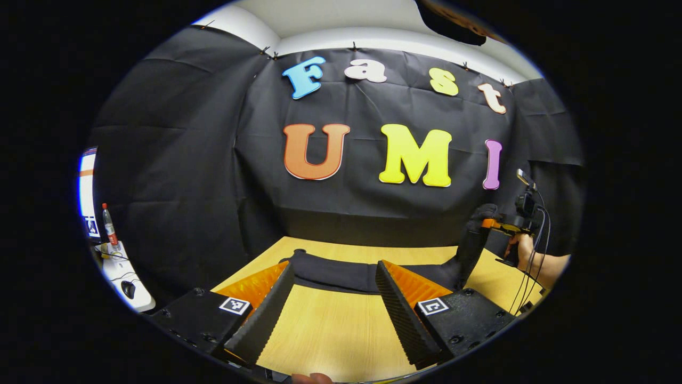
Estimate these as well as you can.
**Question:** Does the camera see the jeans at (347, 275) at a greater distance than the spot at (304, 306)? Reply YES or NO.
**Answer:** YES

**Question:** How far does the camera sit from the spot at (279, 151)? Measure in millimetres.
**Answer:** 743

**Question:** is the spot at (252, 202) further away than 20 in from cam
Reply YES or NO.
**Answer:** YES

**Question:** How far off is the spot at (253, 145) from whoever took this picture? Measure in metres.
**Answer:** 0.736

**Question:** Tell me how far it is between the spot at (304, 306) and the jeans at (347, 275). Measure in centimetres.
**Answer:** 20.0

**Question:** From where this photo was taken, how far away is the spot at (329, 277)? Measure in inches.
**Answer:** 18.7

